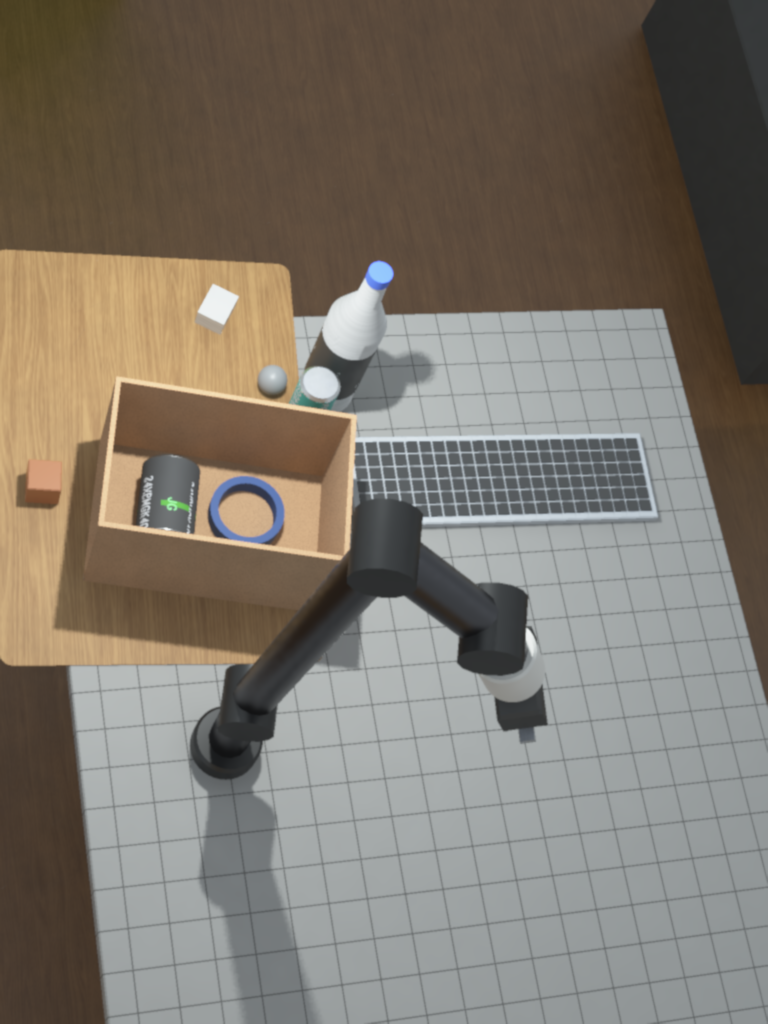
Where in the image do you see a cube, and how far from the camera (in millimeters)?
(43, 481), 2233 millimeters

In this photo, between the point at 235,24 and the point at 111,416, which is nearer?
the point at 111,416

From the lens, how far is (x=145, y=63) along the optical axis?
11.493 ft

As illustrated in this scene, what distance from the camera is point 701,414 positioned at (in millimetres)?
3494

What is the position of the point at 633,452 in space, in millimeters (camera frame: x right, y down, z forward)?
(348, -83, 2506)

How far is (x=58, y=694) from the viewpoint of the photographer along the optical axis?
2.933 meters

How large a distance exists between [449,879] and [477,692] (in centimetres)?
24.9

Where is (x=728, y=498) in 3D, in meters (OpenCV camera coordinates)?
(0.658, -0.026, 3.428)

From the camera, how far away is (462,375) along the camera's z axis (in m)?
2.507

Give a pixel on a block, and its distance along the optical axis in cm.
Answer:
[216,309], 241.6 cm

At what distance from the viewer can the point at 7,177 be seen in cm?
331.6

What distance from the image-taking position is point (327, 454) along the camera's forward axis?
2323 millimetres

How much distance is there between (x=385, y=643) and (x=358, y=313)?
424 mm

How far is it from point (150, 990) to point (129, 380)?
719 millimetres

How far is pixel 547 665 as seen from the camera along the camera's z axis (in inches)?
92.67

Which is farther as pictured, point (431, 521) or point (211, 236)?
point (211, 236)

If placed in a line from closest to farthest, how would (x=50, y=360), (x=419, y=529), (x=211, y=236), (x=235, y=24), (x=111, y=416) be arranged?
1. (x=419, y=529)
2. (x=111, y=416)
3. (x=50, y=360)
4. (x=211, y=236)
5. (x=235, y=24)

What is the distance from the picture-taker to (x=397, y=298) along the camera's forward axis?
3425mm

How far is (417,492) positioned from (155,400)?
38.9 centimetres
